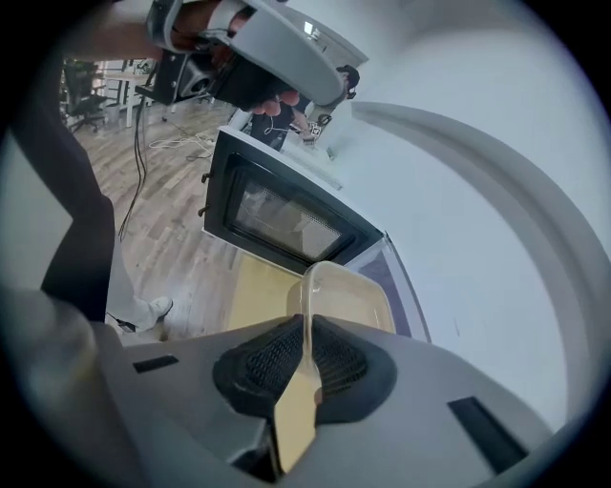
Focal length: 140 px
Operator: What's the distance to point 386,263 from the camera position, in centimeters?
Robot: 26.8 cm.
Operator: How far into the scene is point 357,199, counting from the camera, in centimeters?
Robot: 98.2 cm.
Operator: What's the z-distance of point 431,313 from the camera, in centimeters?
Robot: 19.3 cm.
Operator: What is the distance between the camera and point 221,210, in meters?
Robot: 0.264 m.
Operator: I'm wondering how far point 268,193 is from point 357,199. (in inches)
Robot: 35.0 in.
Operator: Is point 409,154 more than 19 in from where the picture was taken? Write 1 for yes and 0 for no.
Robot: 1
